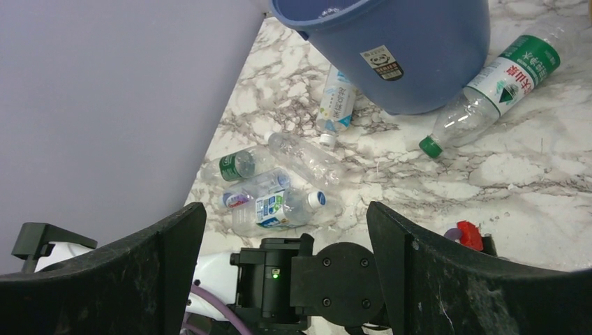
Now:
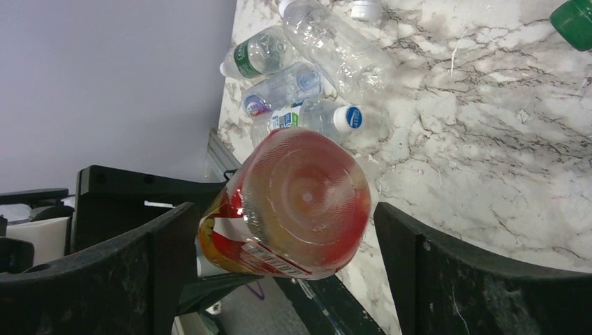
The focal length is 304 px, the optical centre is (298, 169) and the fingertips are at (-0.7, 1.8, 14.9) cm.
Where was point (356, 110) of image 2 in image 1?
[322, 194]
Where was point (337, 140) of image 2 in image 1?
[306, 218]
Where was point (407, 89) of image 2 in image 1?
[352, 183]
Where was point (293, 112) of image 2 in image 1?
[277, 195]
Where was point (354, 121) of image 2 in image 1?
[321, 200]
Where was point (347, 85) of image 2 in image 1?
[316, 179]
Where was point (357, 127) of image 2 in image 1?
[323, 204]
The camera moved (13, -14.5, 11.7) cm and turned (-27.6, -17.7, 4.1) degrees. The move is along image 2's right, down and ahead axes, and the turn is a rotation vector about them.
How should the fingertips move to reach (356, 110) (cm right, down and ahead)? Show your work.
Match in image 1: (322, 194)
Lens distortion: small
With the camera's turn undone = (322, 194) rotated by (27.6, 17.7, -4.1) degrees = (427, 29)
Parallax in y = 29 − 110 = -81 px
Pixels from centre = 29 − 169 = -140 px
Depth = (focal length × move down − pixels from centre × move ahead) / parallax = (304 × (-14.5) − (-140) × 11.7) / (-81) = (-4408 − (-1638)) / (-81) = -2770 / (-81) = 34.2 cm
Right of the camera = (x − centre x) × depth / focal length = (356 − 298) × 34.2 / 304 = 6.5 cm
Down from the camera = (y − centre y) × depth / focal length = (110 − 169) × 34.2 / 304 = -6.6 cm
Offset = (right, down, depth) − fingertips = (6.5, -6.6, 34.2) − (-0.7, 1.8, 14.9) = (7.2, -8.4, 19.3) cm
Between the fingers? no
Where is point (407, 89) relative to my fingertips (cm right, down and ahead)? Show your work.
Match in image 1: (352, 183)
Lens distortion: small
With the camera's turn undone = (352, 183) rotated by (27.6, 17.7, -4.1) degrees = (468, 9)
Parallax in y = 9 − 89 = -80 px
Pixels from centre = 9 − 169 = -160 px
Depth = (focal length × move down − pixels from centre × move ahead) / parallax = (304 × (-14.5) − (-160) × 11.7) / (-80) = (-4408 − (-1872)) / (-80) = -2536 / (-80) = 31.7 cm
Right of the camera = (x − centre x) × depth / focal length = (407 − 298) × 31.7 / 304 = 11.4 cm
Down from the camera = (y − centre y) × depth / focal length = (89 − 169) × 31.7 / 304 = -8.3 cm
Offset = (right, down, depth) − fingertips = (11.4, -8.3, 31.7) − (-0.7, 1.8, 14.9) = (12.1, -10.1, 16.8) cm
Between the fingers? no
